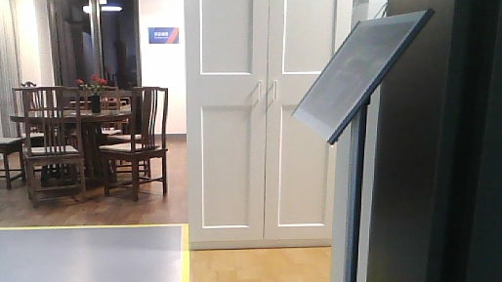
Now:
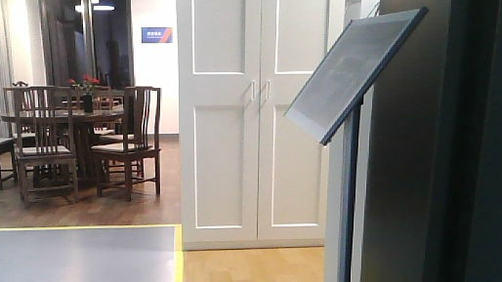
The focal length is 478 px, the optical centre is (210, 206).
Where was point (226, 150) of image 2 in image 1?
[232, 150]
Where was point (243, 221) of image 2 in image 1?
[250, 220]
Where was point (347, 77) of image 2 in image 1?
[354, 77]
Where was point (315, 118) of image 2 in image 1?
[323, 118]
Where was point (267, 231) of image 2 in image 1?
[273, 231]
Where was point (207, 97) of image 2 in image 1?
[214, 97]
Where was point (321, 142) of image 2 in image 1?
[329, 142]
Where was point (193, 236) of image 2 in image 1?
[200, 236]
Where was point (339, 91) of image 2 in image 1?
[346, 91]
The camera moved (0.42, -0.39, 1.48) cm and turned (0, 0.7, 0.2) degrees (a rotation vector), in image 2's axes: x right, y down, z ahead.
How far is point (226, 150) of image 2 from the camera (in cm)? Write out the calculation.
In image 1: (232, 150)
Lens distortion: small
Corrected for the turn = (232, 150) rotated by (0, -0.7, -0.2) degrees = (226, 150)
Parallax in x = 226 - 226 = 0 px, too small to triangulate
Depth by eye: about 278.5 cm
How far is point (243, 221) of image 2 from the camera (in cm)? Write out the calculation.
In image 1: (250, 220)
Lens distortion: small
Corrected for the turn = (250, 220) rotated by (0, -0.7, -0.2) degrees = (244, 220)
Parallax in x = 244 - 243 = 1 px, too small to triangulate
Depth by eye: about 289.4 cm
